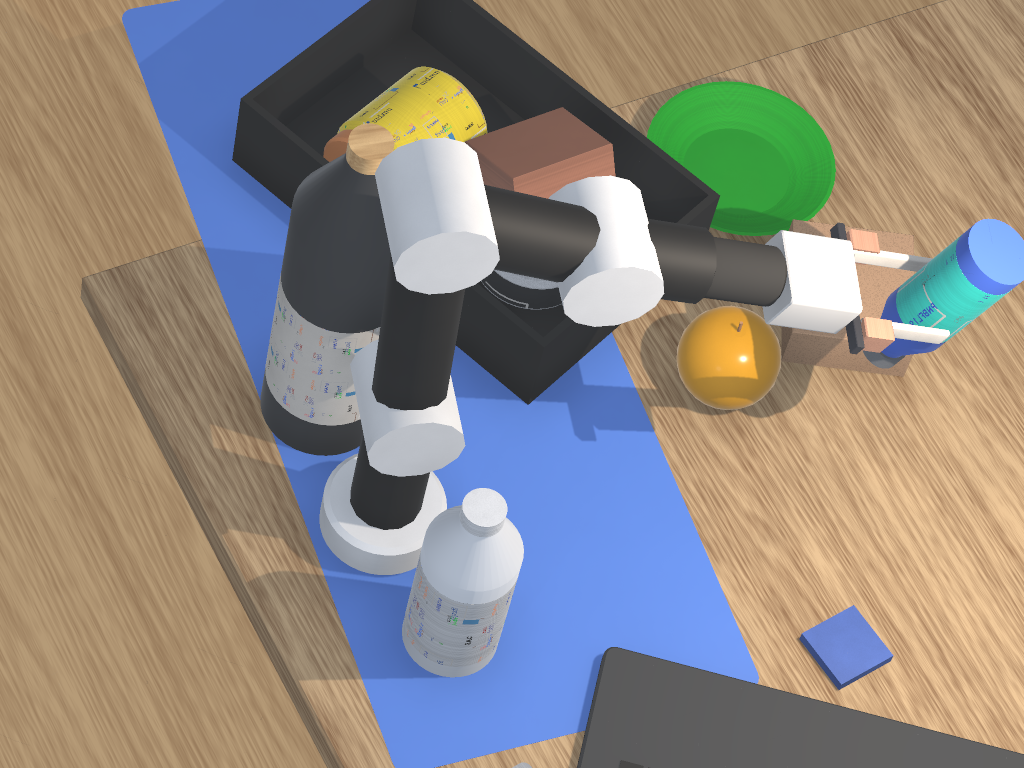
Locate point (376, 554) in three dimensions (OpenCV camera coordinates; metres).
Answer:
(-0.094, 0.118, 2.436)

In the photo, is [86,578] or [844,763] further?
[86,578]

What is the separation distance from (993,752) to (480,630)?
373mm

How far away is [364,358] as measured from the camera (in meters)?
2.35

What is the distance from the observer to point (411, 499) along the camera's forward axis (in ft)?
7.93

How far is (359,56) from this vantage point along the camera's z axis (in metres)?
2.69

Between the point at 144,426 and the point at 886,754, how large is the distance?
111.0cm

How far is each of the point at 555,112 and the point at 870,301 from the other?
27.3cm

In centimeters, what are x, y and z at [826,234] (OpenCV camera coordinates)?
(23.6, -11.2, 264.0)

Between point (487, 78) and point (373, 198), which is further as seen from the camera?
point (487, 78)

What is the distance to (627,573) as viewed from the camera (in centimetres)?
249.4

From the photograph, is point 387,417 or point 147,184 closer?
point 387,417

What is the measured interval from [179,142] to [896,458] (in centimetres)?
58.6

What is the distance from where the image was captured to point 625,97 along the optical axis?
364.5cm

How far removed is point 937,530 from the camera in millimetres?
2555

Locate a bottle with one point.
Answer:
(954,287)

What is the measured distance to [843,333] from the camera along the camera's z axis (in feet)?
8.50

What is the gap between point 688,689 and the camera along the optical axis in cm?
243.5
